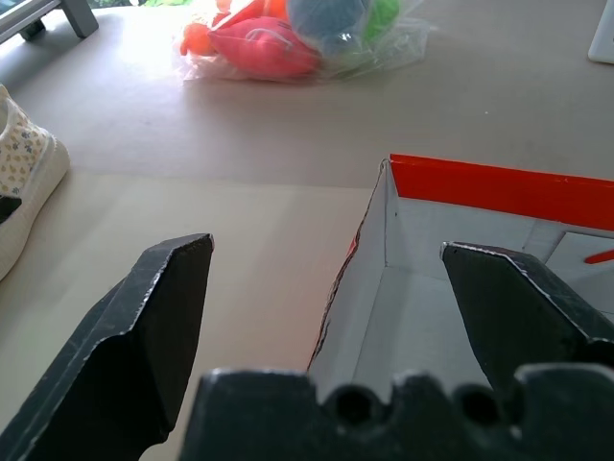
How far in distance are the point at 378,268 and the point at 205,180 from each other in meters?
0.166

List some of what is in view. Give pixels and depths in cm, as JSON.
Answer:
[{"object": "shoebox", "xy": [460, 182], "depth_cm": 16.4}]

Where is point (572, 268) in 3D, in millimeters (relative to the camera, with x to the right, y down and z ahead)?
(122, 17, 169)

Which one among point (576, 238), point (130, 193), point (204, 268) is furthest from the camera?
point (130, 193)

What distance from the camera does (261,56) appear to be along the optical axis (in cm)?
34.6

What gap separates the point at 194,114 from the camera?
369 mm

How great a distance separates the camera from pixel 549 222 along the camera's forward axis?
0.531ft

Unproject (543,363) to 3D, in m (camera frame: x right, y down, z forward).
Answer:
(0.042, 0.023, 0.066)

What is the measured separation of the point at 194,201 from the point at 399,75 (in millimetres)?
236

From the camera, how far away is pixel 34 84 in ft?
1.476

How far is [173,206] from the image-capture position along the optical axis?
0.287 m

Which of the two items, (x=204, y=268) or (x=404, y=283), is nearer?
(x=204, y=268)

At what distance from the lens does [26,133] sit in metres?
0.291

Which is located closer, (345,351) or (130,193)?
(345,351)

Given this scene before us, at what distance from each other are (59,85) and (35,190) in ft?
0.722

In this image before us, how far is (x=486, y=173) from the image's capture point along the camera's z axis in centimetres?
15.7

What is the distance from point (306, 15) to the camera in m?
0.328

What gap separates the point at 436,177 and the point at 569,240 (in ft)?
0.212
